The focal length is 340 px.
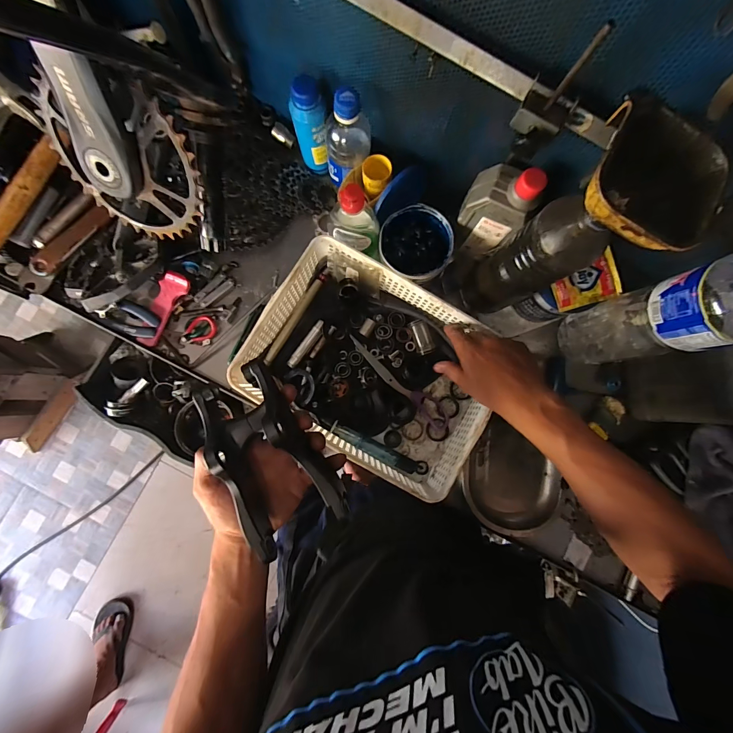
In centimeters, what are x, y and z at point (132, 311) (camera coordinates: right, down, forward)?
(-35.2, -8.3, 51.6)

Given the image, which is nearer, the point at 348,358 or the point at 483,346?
the point at 483,346

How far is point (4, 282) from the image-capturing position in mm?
520

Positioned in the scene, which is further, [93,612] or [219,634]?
[93,612]

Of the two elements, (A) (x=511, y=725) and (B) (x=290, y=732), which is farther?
(B) (x=290, y=732)

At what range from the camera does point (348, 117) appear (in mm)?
415

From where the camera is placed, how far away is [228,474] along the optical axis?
31.1cm

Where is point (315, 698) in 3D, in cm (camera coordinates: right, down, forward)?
(-3.4, 22.3, 23.0)

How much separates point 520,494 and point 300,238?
53.7 centimetres

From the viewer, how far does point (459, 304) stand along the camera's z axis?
566 mm

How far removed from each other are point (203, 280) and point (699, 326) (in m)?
0.628

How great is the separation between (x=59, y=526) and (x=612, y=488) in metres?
1.727

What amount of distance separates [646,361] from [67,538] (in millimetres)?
1818

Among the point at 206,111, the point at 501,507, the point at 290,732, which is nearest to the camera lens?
the point at 290,732

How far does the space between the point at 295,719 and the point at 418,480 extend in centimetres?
32.7

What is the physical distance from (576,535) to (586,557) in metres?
0.034

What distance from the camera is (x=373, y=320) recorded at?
528mm

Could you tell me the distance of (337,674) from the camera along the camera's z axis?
0.802 ft

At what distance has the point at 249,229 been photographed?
530mm

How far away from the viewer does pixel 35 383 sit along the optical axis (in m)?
1.141

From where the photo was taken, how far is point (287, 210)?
545 mm

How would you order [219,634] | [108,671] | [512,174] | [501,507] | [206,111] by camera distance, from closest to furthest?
[206,111]
[219,634]
[512,174]
[501,507]
[108,671]

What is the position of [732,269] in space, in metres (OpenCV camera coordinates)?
(0.377, -0.100, 0.352)
